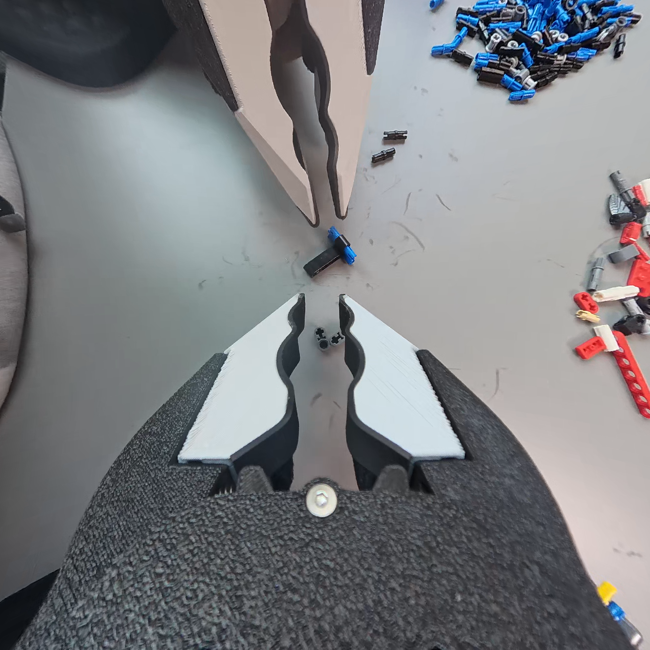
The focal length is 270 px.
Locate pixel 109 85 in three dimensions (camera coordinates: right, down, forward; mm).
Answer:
(-153, -170, 194)

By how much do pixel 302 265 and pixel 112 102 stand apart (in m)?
0.180

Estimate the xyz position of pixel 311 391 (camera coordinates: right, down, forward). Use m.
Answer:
(-0.008, 0.041, 0.169)

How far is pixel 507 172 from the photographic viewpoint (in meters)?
0.193

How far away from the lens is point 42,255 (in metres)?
0.176

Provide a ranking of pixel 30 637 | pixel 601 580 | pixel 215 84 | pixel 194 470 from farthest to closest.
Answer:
pixel 601 580 > pixel 215 84 > pixel 194 470 > pixel 30 637

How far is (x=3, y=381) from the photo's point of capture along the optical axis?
161 mm

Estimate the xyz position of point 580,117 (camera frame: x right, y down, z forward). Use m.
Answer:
(0.187, -0.152, 0.200)

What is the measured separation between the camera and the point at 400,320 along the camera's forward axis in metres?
0.177

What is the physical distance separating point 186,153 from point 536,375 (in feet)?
0.907

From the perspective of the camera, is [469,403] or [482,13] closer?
[469,403]

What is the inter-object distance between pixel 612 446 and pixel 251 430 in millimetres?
225

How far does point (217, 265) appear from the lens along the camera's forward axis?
0.587 feet

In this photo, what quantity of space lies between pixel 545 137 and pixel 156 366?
31.0 centimetres

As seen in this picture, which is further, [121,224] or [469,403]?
[121,224]

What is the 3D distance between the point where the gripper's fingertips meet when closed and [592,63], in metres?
0.279

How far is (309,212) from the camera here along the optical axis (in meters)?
0.158

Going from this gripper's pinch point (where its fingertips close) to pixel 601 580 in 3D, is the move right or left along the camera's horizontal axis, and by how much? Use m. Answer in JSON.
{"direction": "right", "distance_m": 0.159}

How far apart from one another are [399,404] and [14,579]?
9.33 inches

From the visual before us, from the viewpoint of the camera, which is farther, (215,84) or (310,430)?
(310,430)

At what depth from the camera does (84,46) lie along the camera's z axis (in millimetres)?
179

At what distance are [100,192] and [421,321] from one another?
0.231 meters

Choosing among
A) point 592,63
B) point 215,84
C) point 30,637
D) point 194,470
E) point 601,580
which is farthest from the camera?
point 592,63

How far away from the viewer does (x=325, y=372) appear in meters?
0.171

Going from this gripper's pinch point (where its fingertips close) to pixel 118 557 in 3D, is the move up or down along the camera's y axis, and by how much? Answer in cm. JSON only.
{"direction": "down", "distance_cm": 5.5}

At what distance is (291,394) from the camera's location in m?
0.079

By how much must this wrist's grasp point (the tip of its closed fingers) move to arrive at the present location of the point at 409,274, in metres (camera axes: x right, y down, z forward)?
(0.056, -0.019, 0.028)
